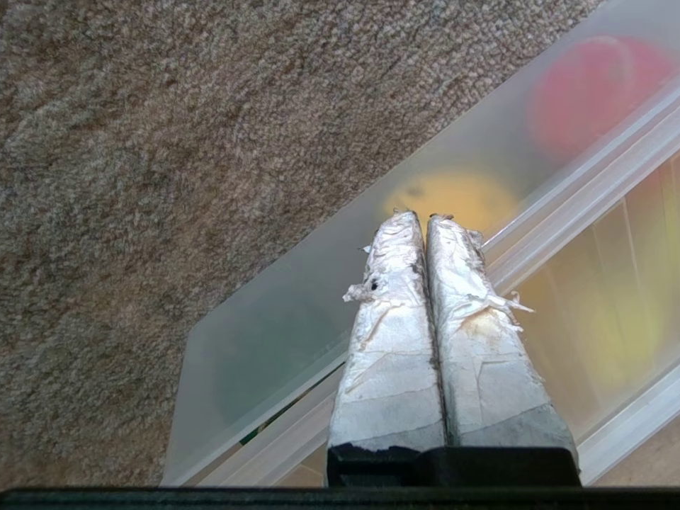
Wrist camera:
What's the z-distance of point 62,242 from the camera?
roughly 17.6cm
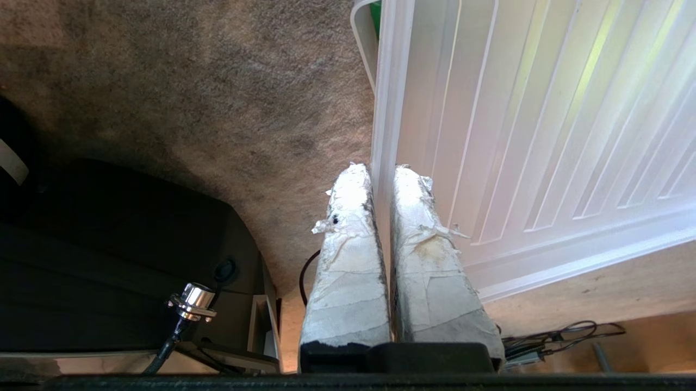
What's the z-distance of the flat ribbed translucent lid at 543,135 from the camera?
roughly 19.4cm
